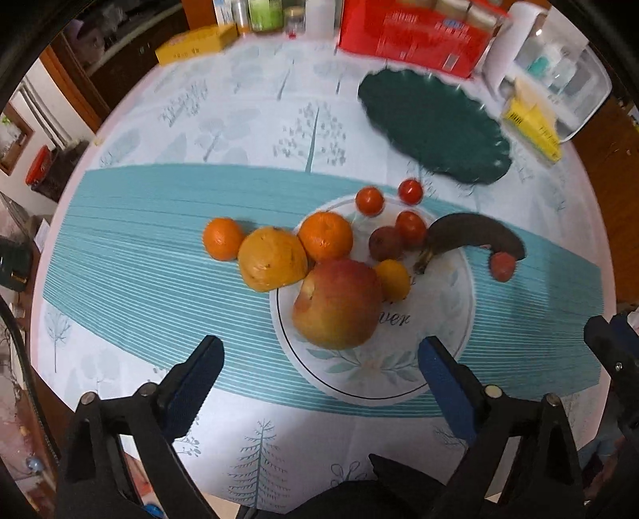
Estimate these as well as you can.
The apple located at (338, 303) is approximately 5.8 cm in width.
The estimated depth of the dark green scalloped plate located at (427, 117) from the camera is 27.7 cm.
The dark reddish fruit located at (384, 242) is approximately 3.0 cm in width.
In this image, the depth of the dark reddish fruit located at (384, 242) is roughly 20.5 cm.
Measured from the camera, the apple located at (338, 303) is 15.5 cm away.
